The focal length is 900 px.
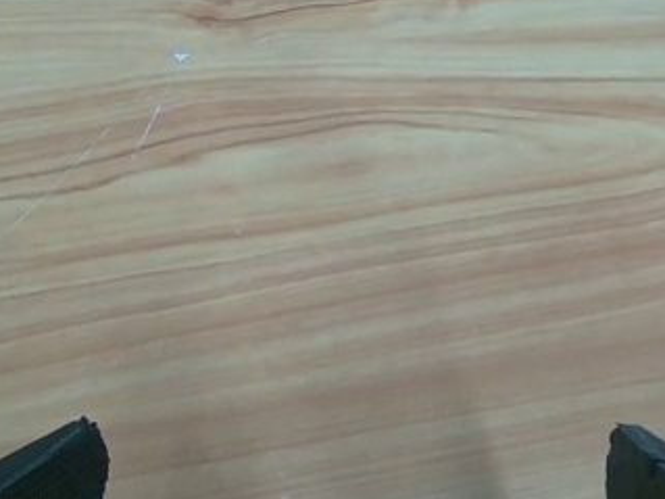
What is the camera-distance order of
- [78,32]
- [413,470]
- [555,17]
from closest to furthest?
[413,470], [78,32], [555,17]

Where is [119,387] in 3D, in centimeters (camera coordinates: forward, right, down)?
(19.3, -4.5, 3.0)

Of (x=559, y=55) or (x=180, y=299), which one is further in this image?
(x=559, y=55)

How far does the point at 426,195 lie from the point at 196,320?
0.214 ft

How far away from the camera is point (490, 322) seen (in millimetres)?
211

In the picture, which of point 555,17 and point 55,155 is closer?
point 55,155

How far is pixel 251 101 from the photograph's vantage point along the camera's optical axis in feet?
0.761

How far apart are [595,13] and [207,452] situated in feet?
0.548

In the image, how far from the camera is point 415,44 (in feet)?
0.810

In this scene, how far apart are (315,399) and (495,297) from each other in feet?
0.167

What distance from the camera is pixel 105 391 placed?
0.192 meters

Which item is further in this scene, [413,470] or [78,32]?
[78,32]

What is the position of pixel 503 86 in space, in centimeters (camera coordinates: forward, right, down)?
(24.4, 4.7, -4.3)

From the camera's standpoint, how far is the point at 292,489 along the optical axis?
0.612 ft

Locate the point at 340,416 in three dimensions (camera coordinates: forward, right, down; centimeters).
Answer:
(19.6, 0.2, 3.7)

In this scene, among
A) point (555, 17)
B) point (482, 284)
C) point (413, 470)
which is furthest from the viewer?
point (555, 17)

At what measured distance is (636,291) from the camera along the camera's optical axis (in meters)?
0.219

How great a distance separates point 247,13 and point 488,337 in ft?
0.352

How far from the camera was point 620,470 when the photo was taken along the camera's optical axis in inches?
5.40

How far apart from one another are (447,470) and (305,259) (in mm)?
59

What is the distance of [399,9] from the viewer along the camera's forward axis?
0.252 metres

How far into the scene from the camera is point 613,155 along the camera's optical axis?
238mm

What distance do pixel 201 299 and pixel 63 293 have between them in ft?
0.098
